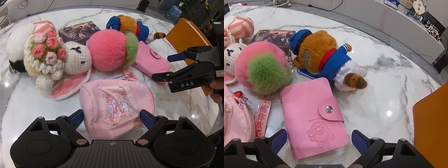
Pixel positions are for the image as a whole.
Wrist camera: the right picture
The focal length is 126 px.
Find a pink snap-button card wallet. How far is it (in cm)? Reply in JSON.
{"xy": [313, 116], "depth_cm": 16.1}
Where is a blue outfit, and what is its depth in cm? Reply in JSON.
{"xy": [335, 64], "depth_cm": 16.4}
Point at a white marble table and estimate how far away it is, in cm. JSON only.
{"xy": [385, 93], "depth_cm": 21.6}
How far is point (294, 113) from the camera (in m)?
0.162
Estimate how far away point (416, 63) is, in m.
0.920
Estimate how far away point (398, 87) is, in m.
0.228
